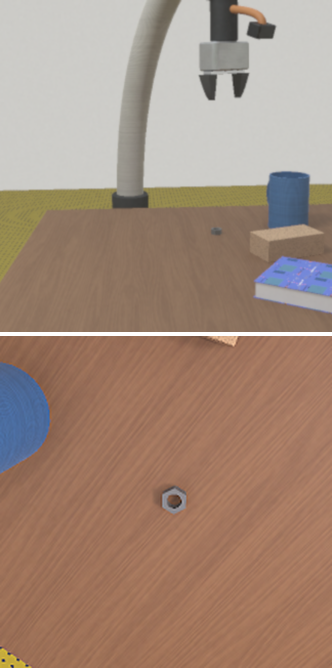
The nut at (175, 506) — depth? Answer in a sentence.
The nut at (175, 506) sits about 15.0 inches away.

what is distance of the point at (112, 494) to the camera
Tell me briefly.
Roughly 15.2 inches.

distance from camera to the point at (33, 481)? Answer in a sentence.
I'd estimate 15.3 inches.

